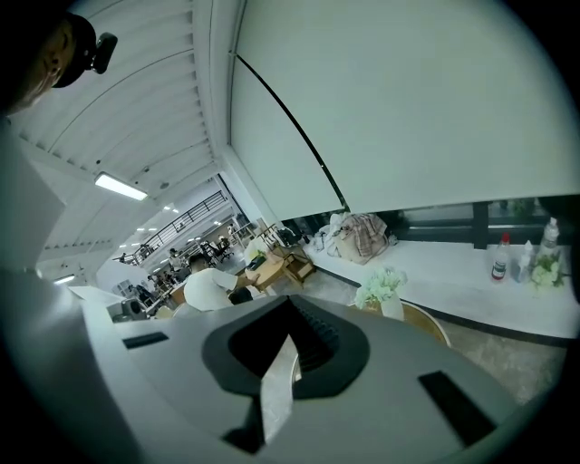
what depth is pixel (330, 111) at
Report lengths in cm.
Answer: Approximately 64.8 cm.
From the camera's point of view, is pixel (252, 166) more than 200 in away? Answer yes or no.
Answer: no
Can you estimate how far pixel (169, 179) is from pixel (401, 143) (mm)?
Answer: About 3873 mm apart.
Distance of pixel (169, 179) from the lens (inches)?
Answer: Looks like 95.8 in.
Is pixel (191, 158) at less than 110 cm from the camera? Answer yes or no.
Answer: no
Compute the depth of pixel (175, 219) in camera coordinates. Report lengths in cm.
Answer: Its depth is about 374.6 cm.
